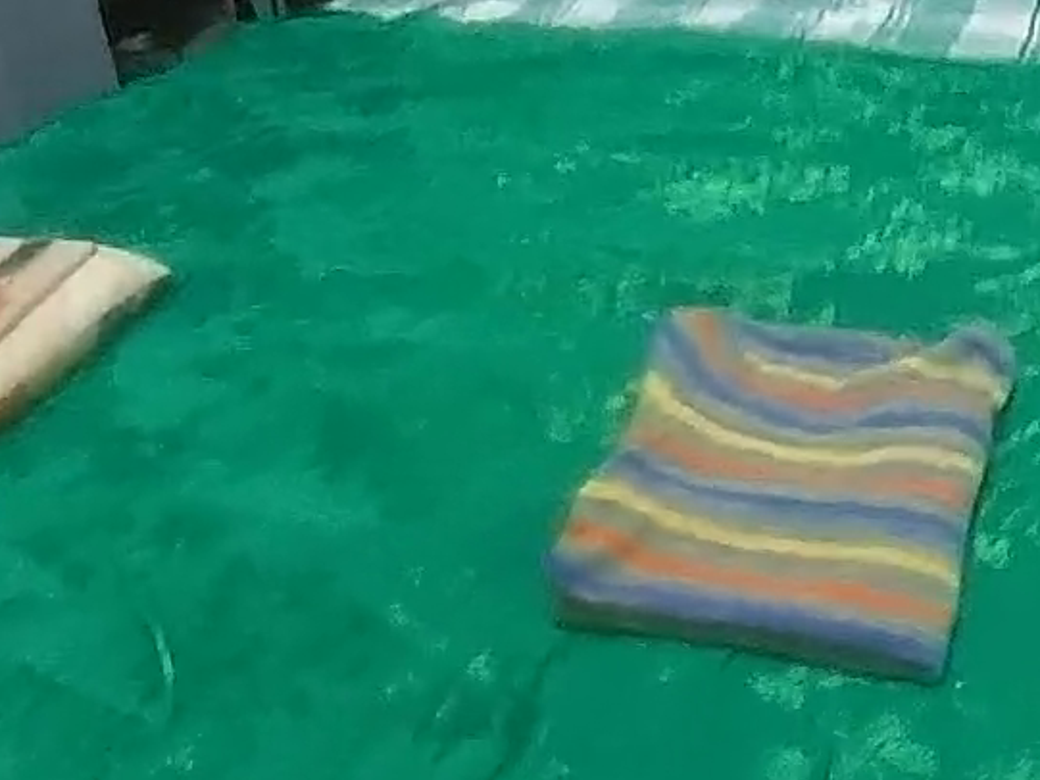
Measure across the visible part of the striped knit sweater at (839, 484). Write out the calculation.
True size ~ 18.3 cm
Edges: (616, 449), (973, 506)
Size in the image = sqrt((973 - 616)**2 + (506 - 449)**2) = 362 px
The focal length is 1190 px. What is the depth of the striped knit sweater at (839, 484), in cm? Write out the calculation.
Distance = focal length * true size / size in the image = 1190 * 18.3 / 362 = 60.2 cm
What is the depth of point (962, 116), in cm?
102.9
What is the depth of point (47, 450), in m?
0.686
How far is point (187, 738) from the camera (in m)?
0.497
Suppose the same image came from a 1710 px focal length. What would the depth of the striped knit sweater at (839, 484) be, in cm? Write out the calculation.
Distance = focal length * true size / size in the image = 1710 * 18.3 / 362 = 86.4 cm
